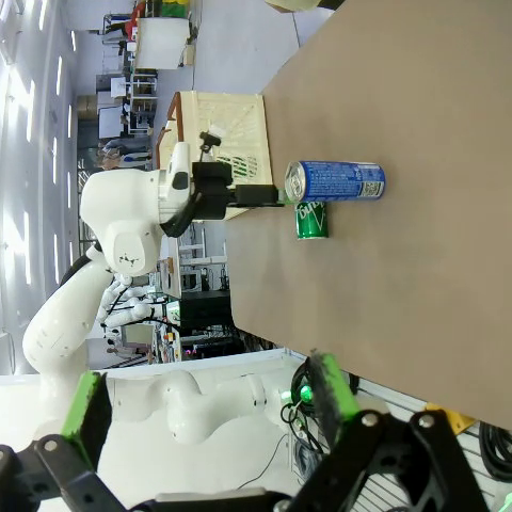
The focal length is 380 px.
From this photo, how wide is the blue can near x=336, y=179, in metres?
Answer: 0.050 metres
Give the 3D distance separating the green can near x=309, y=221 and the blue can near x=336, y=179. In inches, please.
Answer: 6.6 inches
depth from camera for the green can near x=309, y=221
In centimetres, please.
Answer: 62.5 centimetres
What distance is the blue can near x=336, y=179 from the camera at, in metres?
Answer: 0.462 metres
